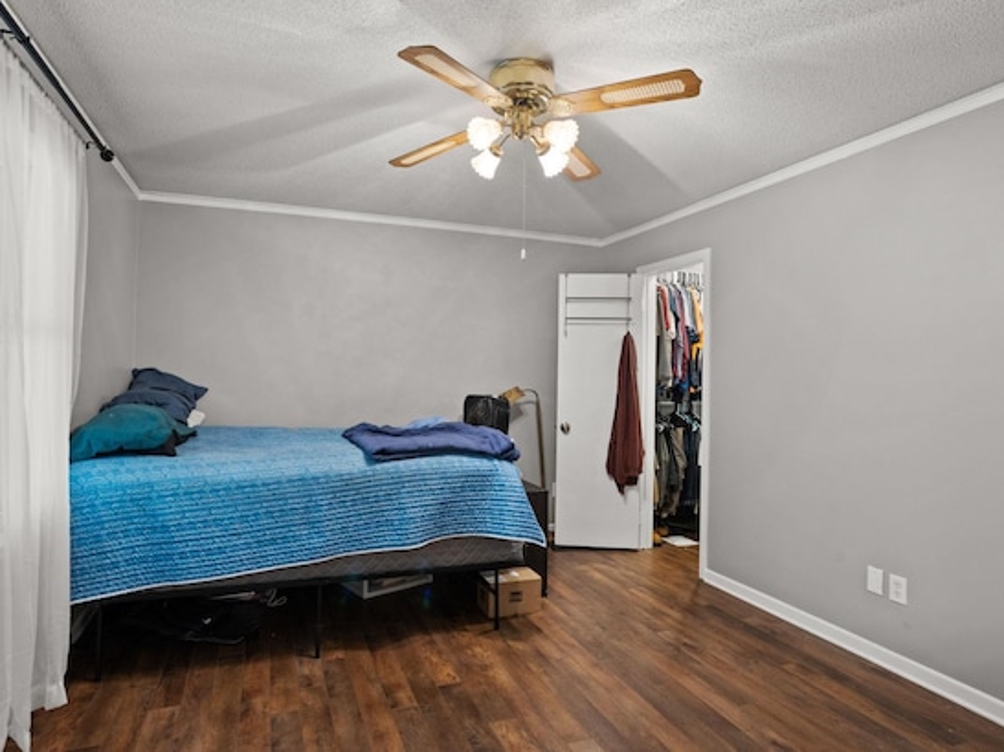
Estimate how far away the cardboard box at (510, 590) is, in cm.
308.0
